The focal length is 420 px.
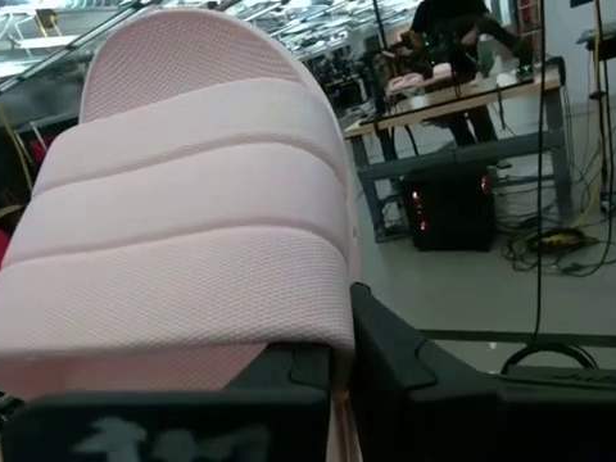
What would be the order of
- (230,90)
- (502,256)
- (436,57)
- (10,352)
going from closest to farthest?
(10,352) < (230,90) < (502,256) < (436,57)

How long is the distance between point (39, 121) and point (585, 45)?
5.264 metres

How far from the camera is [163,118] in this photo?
4.51 inches

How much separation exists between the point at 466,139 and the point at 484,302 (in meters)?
1.165

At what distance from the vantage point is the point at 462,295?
6.998 ft

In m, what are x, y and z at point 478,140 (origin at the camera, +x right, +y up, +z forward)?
(1.069, 0.570, 2.646)

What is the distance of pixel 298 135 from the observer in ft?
0.350

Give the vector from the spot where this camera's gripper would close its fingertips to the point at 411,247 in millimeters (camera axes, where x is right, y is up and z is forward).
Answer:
(683, -89, 2698)

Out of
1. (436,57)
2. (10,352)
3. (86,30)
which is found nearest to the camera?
(10,352)

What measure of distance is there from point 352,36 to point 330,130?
468.1cm

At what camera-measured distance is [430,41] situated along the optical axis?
2748 mm

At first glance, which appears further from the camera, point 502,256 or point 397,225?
point 397,225

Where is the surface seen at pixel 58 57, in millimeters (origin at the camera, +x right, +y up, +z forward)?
(-2907, 2025, 4690)

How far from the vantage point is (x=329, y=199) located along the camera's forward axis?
10.2 centimetres

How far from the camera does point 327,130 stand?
115mm

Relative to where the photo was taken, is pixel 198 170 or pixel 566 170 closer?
pixel 198 170

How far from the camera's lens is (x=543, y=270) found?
84.06 inches

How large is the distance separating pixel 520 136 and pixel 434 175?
1.714 ft

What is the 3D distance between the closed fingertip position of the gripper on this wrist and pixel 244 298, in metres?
0.035

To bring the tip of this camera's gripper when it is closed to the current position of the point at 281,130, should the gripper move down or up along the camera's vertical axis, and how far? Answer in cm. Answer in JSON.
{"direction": "up", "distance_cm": 4.5}

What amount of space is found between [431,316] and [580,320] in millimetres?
611

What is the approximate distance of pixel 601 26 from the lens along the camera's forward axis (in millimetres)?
2075

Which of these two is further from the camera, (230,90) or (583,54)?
(583,54)

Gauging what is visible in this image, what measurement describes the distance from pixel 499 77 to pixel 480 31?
33.9 centimetres

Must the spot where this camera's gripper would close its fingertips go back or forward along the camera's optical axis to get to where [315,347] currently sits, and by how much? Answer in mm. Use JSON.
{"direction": "back", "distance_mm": 38}

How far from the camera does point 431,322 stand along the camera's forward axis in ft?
6.602

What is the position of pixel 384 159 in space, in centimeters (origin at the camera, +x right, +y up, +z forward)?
(55.1, 51.7, 303.5)
